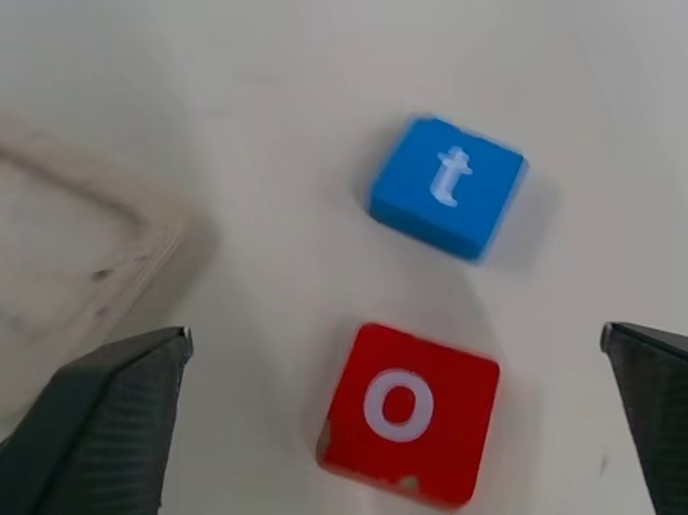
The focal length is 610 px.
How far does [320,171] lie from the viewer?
16.5cm

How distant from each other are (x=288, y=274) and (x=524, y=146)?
7.5cm

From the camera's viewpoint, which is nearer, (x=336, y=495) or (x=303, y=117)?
(x=336, y=495)

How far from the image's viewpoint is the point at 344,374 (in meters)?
0.132

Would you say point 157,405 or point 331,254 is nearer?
point 157,405

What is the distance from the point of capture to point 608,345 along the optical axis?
0.103 meters

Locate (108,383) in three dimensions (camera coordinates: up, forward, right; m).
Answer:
(-0.015, 0.074, -0.028)

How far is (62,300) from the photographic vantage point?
144 mm

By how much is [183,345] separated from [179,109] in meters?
0.095

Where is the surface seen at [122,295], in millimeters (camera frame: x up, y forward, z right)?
(-9, 145, -52)

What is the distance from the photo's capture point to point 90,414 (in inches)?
2.69

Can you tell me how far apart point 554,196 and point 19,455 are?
5.41 inches

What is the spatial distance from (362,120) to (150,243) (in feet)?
0.221

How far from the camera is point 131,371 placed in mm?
79

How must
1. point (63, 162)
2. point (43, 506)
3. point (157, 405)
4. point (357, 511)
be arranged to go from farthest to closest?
point (63, 162), point (357, 511), point (157, 405), point (43, 506)

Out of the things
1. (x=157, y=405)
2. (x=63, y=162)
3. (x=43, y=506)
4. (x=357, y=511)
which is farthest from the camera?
(x=63, y=162)

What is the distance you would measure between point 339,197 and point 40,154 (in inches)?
3.17

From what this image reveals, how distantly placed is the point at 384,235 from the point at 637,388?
0.254 ft

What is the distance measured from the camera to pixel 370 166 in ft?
0.545

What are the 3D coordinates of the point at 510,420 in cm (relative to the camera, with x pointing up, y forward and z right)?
(-3.5, 12.8, 3.6)

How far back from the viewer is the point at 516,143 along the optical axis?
0.169m

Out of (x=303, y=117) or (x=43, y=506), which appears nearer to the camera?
(x=43, y=506)

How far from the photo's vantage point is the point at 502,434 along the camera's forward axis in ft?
0.415
